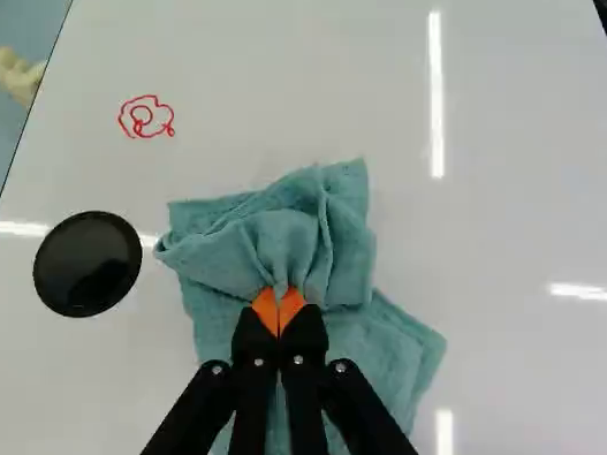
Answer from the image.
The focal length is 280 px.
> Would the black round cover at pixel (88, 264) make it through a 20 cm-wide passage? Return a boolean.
True
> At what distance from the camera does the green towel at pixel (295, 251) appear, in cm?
~16.5 cm
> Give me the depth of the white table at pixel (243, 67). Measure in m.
~0.273 m
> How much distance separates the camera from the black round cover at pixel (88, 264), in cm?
~22.6 cm
